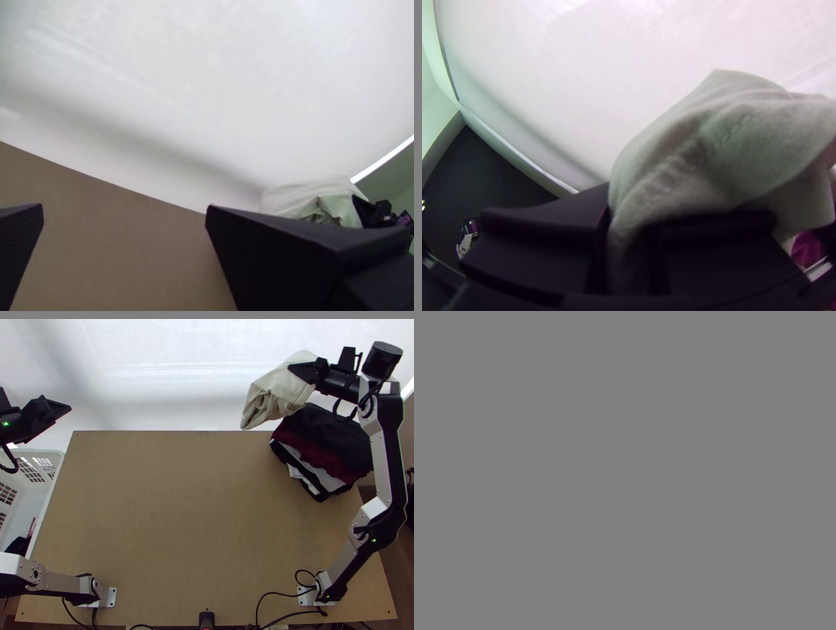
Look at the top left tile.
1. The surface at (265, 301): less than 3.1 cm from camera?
No.
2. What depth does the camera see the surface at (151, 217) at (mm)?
Approximately 683 mm.
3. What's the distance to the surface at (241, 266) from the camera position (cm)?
Approximately 8.7 cm.
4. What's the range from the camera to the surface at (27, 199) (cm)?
Approximately 44.4 cm.
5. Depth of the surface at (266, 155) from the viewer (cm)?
Approximately 81.5 cm.
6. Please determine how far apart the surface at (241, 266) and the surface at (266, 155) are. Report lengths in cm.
Approximately 74.8 cm.
